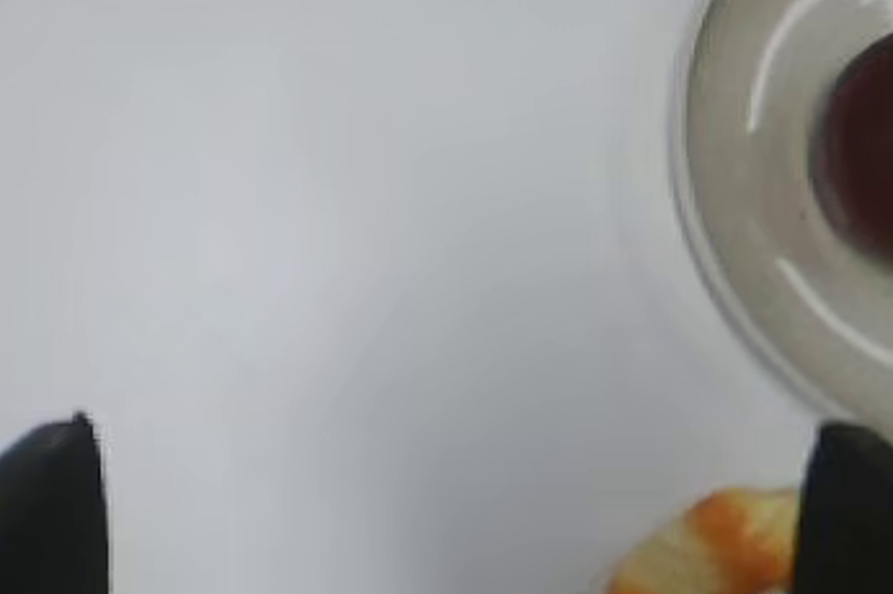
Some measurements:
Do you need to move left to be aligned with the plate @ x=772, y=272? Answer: no
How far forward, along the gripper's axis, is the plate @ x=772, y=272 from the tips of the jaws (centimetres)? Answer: 26.8 cm
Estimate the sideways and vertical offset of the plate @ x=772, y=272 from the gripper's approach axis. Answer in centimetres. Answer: right by 10.8 cm, down by 10.2 cm
